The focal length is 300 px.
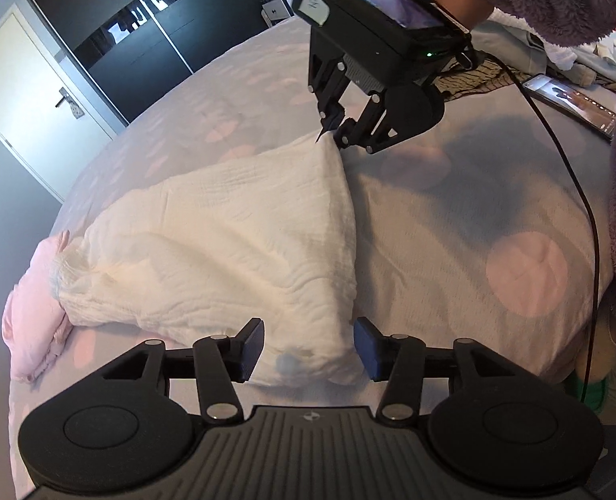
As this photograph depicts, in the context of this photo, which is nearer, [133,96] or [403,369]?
[403,369]

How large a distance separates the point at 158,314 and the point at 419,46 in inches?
11.19

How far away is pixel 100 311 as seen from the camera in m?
0.30

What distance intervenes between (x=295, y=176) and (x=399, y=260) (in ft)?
0.39

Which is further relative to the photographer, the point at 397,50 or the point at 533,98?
the point at 533,98

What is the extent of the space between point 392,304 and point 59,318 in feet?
1.58

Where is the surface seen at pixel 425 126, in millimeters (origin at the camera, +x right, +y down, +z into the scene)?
(78, -83, 178)

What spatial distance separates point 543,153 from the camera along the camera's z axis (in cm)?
21.4

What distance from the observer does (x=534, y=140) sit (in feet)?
0.74

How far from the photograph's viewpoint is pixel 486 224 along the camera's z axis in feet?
0.68

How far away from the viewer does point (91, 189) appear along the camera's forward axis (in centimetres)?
86.2

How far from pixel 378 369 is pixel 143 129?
121.6 centimetres

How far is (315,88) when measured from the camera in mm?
231

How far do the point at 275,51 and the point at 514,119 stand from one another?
33.24 inches

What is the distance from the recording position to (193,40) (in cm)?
182.5

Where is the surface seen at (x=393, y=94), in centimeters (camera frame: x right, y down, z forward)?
(5.9, -10.7, 18.1)

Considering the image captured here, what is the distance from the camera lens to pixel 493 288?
178 millimetres

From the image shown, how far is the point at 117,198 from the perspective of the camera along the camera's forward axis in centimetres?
61.3

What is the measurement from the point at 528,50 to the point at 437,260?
36.1 cm

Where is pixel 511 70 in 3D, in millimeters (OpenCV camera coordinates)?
(282, -253, 289)

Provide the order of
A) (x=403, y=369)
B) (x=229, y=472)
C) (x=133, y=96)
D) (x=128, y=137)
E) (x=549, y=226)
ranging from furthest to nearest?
(x=133, y=96) → (x=128, y=137) → (x=549, y=226) → (x=403, y=369) → (x=229, y=472)

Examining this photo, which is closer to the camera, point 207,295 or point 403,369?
point 403,369

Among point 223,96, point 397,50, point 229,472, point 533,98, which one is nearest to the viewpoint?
point 229,472
